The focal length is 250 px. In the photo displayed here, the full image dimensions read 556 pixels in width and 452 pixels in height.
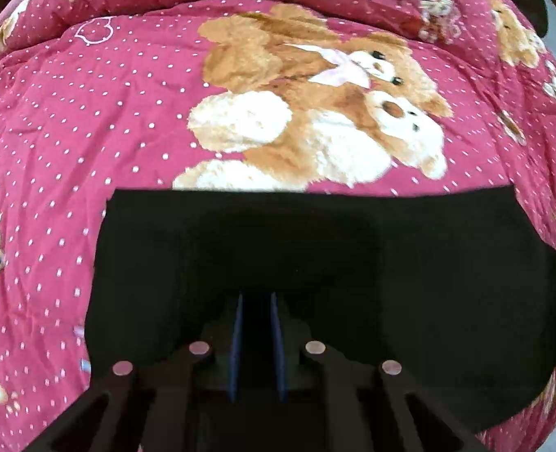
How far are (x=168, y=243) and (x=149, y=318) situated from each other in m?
0.043

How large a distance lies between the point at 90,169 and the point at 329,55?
217mm

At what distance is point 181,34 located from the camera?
0.168 metres

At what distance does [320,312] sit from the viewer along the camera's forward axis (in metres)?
0.127

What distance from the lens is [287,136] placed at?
0.523 feet

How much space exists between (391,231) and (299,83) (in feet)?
0.418

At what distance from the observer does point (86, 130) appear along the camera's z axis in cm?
13.7

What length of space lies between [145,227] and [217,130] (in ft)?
0.253

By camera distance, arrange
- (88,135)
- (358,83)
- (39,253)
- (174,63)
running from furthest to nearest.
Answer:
(358,83) → (174,63) → (88,135) → (39,253)

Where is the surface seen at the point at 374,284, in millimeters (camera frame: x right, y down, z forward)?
(55, 33, 133)

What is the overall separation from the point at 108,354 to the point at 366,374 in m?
0.133

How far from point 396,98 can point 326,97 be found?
0.070 meters

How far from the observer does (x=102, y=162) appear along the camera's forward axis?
135mm

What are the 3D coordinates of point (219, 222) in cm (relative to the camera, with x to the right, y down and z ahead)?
(-3.2, -0.2, 13.4)

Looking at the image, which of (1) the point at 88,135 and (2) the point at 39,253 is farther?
(1) the point at 88,135

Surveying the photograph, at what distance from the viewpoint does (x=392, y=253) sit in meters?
0.139

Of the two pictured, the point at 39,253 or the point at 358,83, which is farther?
the point at 358,83

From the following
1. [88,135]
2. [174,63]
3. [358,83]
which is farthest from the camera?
[358,83]

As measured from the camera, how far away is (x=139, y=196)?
0.438 feet

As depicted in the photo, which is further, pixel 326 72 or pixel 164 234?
pixel 326 72

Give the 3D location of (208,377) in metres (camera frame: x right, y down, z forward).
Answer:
(-0.021, 0.048, 0.067)

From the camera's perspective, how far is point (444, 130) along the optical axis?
183mm

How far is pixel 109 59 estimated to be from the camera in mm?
155
